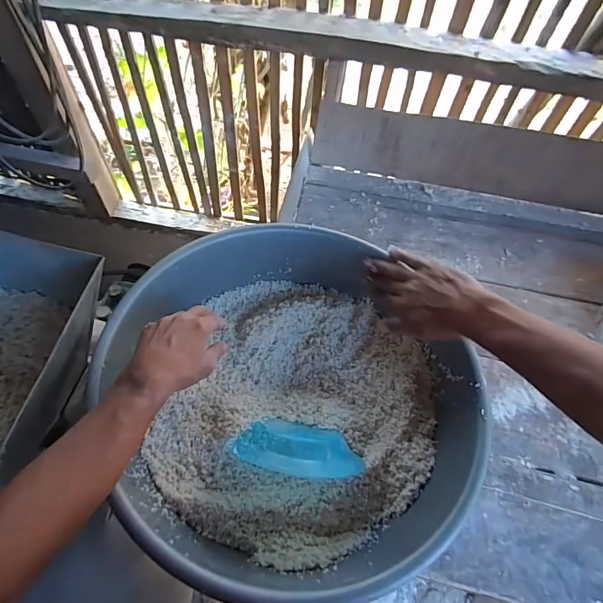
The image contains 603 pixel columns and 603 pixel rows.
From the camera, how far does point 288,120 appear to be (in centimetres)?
101.8

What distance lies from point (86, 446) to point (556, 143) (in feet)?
3.201

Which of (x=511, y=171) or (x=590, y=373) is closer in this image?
(x=590, y=373)

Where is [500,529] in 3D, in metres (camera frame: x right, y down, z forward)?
(0.262, 0.301, 0.549)

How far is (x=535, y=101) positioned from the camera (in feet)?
2.916

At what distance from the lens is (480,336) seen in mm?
433

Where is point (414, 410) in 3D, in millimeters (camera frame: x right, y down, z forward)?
(144, 140, 527)

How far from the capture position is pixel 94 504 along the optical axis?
334 millimetres

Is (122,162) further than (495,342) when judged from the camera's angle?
Yes

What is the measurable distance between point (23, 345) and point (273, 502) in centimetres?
34.7

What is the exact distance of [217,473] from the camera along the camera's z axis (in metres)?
0.490

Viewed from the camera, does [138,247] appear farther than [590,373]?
Yes

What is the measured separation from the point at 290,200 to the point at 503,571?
731 millimetres

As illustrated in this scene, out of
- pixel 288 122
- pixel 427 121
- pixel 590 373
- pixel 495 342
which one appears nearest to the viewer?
pixel 590 373

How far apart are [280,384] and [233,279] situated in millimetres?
178

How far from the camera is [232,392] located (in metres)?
0.541

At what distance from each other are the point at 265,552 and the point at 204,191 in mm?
1048

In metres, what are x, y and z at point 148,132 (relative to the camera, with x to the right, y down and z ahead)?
(-0.437, -0.483, 1.093)

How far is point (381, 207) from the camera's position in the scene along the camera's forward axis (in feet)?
2.962

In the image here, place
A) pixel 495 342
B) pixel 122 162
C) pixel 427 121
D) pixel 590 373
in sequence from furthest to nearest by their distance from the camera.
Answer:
pixel 122 162 → pixel 427 121 → pixel 495 342 → pixel 590 373

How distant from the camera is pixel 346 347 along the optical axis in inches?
23.59

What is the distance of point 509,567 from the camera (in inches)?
20.72

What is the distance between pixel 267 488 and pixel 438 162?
763mm
